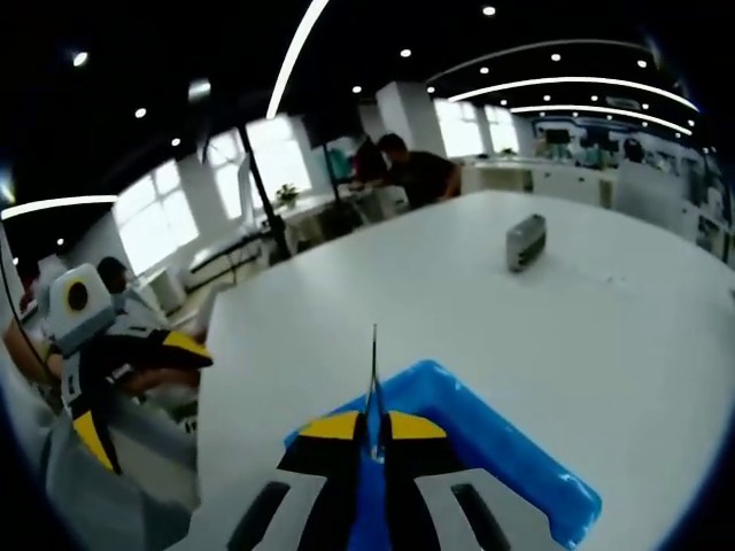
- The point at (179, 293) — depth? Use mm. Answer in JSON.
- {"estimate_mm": 2813}
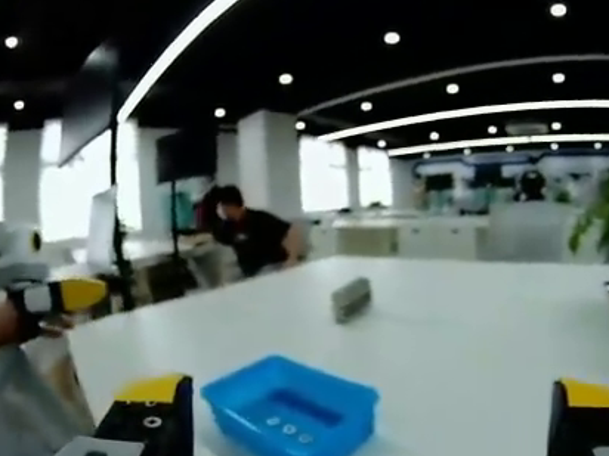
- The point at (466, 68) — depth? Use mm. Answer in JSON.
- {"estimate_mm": 2918}
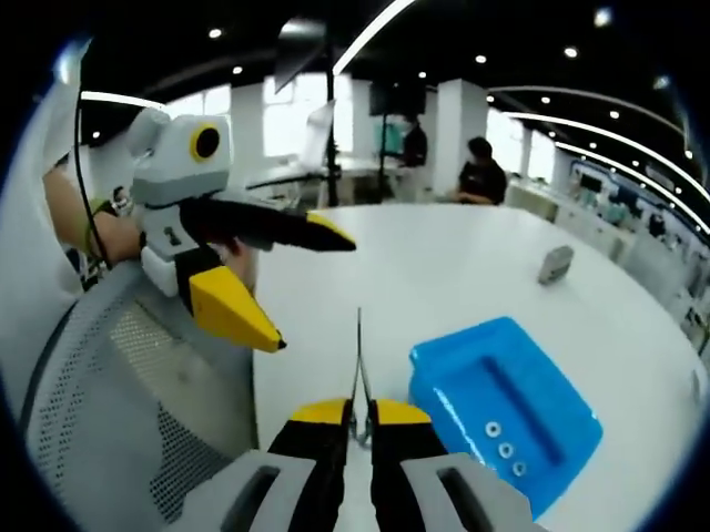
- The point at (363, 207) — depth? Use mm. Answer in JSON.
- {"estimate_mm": 716}
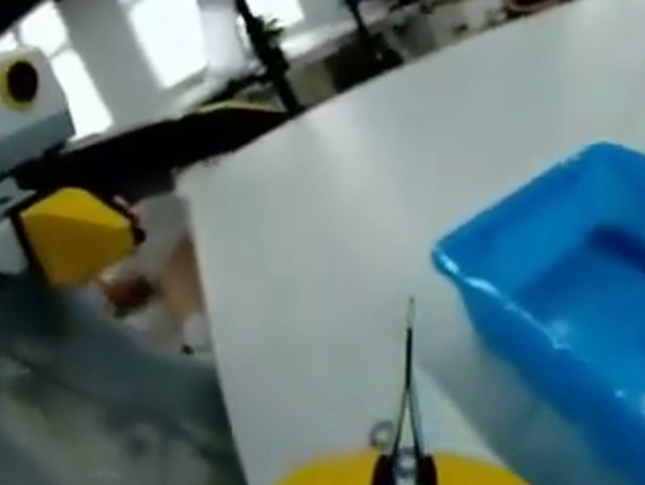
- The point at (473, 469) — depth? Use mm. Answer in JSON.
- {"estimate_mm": 85}
